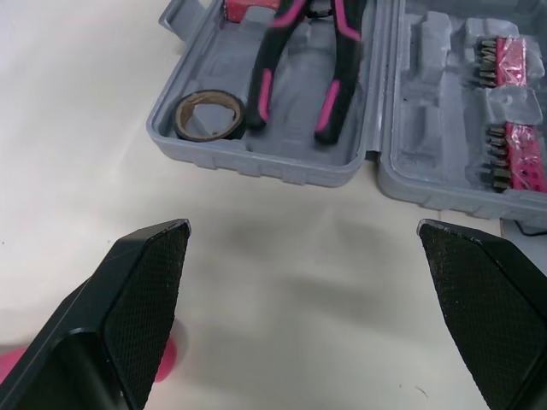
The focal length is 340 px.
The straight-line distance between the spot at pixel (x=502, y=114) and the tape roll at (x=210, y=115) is 17.2 centimetres.
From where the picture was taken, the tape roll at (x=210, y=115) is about 20.1 centimetres away.
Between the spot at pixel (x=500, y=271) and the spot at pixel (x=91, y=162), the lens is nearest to the spot at pixel (x=500, y=271).
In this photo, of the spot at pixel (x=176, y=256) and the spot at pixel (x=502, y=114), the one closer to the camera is the spot at pixel (x=176, y=256).
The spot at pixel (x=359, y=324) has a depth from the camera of 15.0 centimetres.
